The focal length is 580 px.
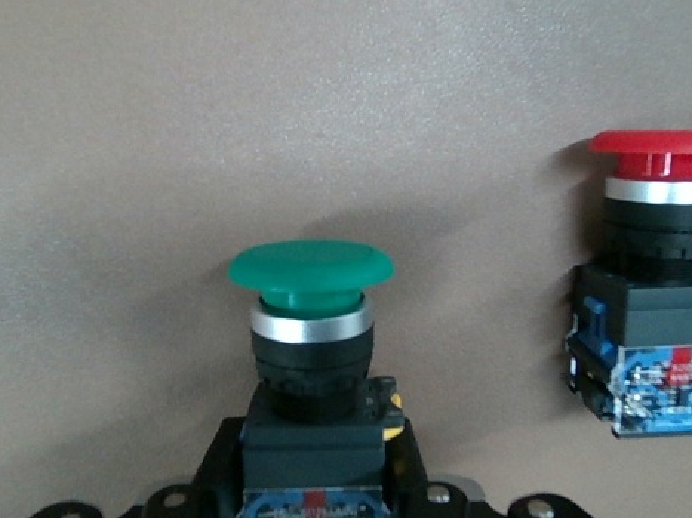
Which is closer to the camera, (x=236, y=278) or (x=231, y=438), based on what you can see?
(x=236, y=278)

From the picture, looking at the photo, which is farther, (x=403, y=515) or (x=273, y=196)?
(x=273, y=196)

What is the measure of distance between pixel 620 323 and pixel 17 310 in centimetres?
15.8

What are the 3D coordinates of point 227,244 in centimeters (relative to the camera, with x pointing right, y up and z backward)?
(-3.2, 0.4, -15.8)

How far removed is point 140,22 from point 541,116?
0.359 feet

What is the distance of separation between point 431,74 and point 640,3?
60 mm

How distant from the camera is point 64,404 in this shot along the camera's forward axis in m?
0.163

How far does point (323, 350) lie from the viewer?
0.126 meters

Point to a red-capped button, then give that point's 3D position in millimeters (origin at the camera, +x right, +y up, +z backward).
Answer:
(666, 283), at (77, -6, -137)

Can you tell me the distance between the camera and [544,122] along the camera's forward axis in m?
0.154

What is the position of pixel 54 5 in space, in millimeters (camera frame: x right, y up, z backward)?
(-75, 66, -146)

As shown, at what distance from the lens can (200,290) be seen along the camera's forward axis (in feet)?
0.523

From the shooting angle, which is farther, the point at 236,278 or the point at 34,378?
the point at 34,378

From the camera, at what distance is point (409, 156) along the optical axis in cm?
15.5

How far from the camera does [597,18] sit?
5.91 inches

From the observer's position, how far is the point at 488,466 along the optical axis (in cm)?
16.9

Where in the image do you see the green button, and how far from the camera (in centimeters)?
(313,326), 12.4 centimeters

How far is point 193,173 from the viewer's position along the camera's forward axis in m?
0.154

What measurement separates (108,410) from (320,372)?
73mm
